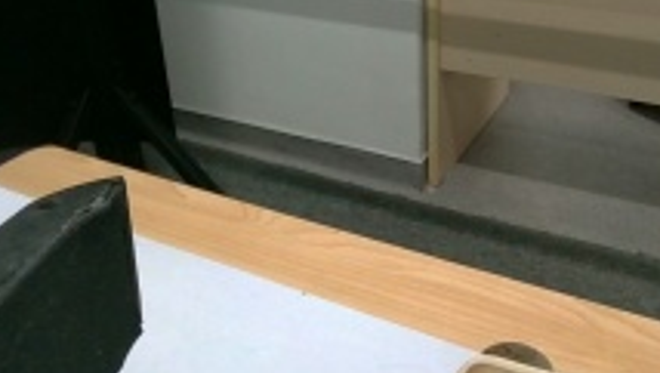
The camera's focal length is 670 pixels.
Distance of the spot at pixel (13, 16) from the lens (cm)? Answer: I'd say 151.5cm.
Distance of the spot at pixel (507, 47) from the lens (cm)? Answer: I'd say 141.6cm.
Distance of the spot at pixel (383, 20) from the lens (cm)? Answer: I'd say 150.9cm.
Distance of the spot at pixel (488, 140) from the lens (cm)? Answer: I'd say 190.4cm.
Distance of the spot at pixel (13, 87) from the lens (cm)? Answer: I'd say 156.0cm.
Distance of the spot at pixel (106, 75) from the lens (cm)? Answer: I'd say 160.3cm.
